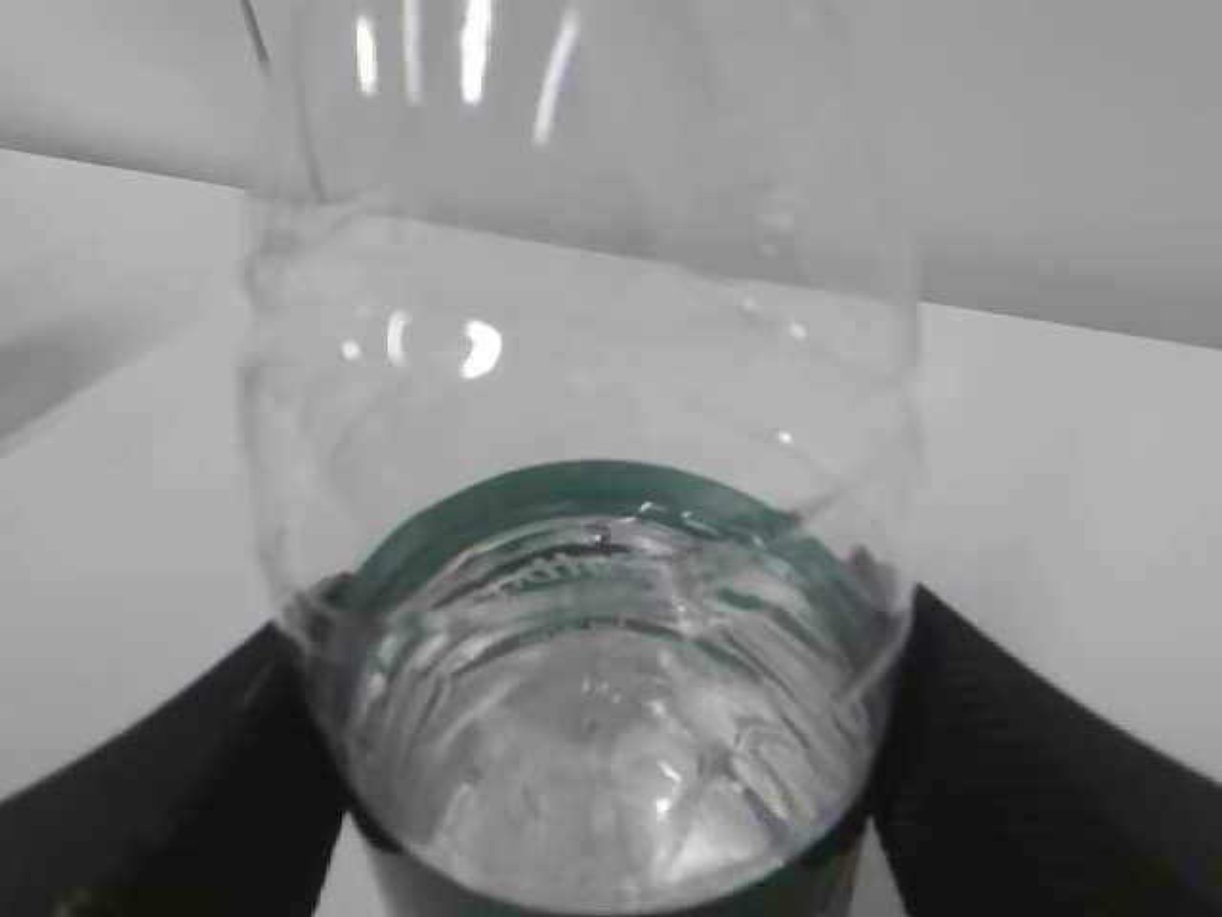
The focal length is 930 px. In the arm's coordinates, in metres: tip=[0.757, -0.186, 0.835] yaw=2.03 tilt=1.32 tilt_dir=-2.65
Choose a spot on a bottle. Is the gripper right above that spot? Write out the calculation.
Bottle: at (579, 348)
Spot straight below the gripper: (649, 875)
Error right in the picture ≈ -0.016 m
Error up in the picture ≈ 0.183 m
Picture right, in the arm's axes = (cos(yaw), sin(yaw)) = (cos(2.03), sin(2.03)) = (-0.443, 0.896)
Picture up, in the arm's axes = (-sin(yaw), cos(yaw)) = (-0.896, -0.443)
Move = error right * picture right + error up * picture up = -0.016 * (-0.443, 0.896) + 0.183 * (-0.896, -0.443) = (-0.157, -0.095) m
Target = tip + move = (0.757, -0.186) + (-0.157, -0.095) = (0.600, -0.281) m
Distance to move = sqrt((-0.157)^2 + (-0.095)^2) = 0.184 m
Lined up (within 0.02 m)? 0.184 >= 0.02, so no
